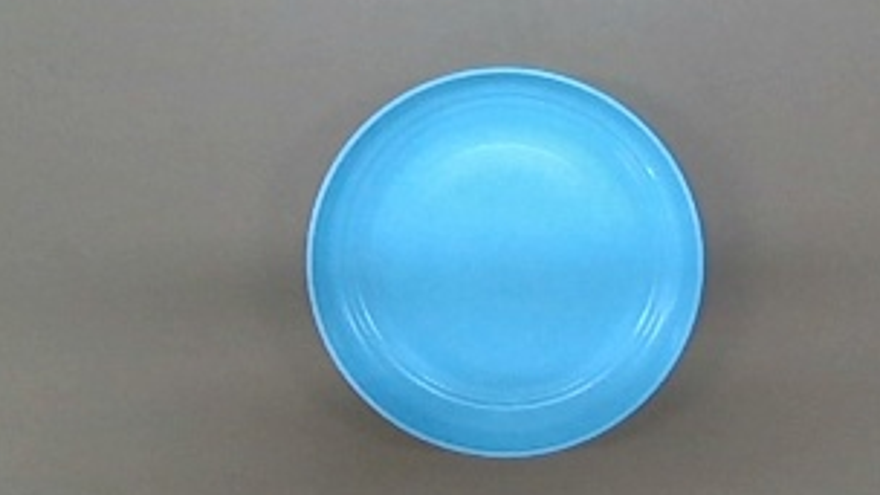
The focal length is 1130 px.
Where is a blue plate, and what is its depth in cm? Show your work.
Position in the image: (508, 238)
Opposite edges: (308, 263), (701, 263)
Apparent size = 701 - 308 = 393 px
Actual size ≈ 19.6 cm
Distance = focal length · actual size / apparent size = 1130 · 19.6 / 393 = 56.4 cm
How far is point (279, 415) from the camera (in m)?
0.592
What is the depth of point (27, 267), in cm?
58.6
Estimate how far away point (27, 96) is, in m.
0.577
